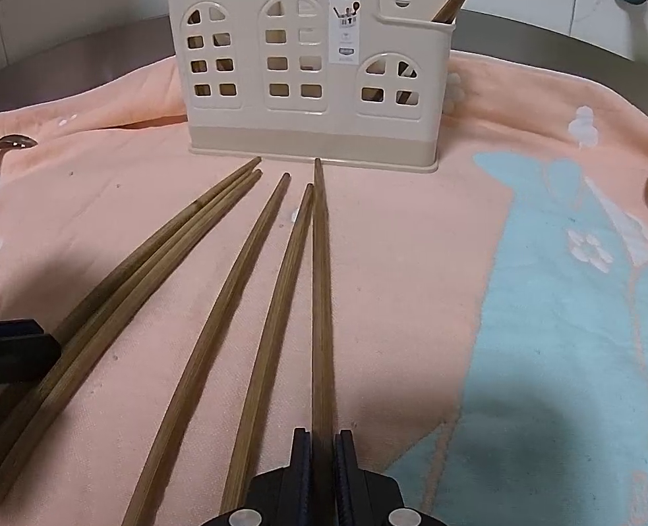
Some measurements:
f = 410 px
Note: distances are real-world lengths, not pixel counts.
> Between the spot at pixel 198,239 and the spot at pixel 397,237, what's the distance?
0.104 m
> How much further from the lens than the spot at pixel 294,351 is the spot at pixel 198,239?
0.058 m
> Quick one: depth of the spot at pixel 304,58?
0.238 m
> I want to know how far the spot at pixel 73,241 is from the spot at pixel 294,351.
0.164 m
